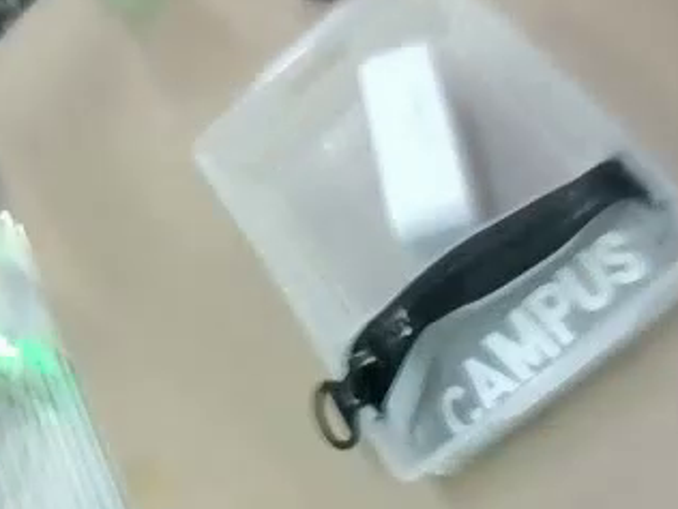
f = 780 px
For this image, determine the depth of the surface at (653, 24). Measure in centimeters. approximately 49.8 cm
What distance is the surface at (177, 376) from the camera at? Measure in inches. approximately 22.6 in
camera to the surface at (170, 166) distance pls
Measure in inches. approximately 25.9 in
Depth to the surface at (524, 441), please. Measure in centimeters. approximately 43.8 cm
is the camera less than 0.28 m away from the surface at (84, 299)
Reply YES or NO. NO
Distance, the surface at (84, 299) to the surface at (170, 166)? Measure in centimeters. approximately 13.8 cm
